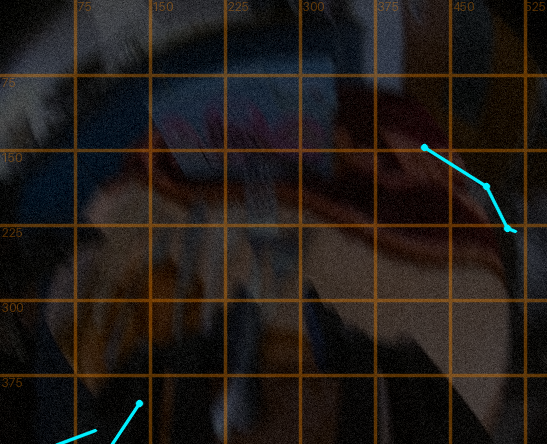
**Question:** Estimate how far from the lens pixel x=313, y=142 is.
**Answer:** 0.170 meters

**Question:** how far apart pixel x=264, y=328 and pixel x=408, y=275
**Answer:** 0.110 meters

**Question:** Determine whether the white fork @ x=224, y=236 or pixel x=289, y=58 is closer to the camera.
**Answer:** The white fork @ x=224, y=236

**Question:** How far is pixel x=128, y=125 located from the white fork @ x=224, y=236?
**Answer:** 0.665 meters

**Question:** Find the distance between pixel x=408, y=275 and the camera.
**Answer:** 0.129 meters

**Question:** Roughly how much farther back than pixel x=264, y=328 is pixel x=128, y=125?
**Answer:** 0.369 meters

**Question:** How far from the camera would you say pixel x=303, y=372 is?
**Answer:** 0.111 meters

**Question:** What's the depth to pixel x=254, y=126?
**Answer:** 0.163 meters

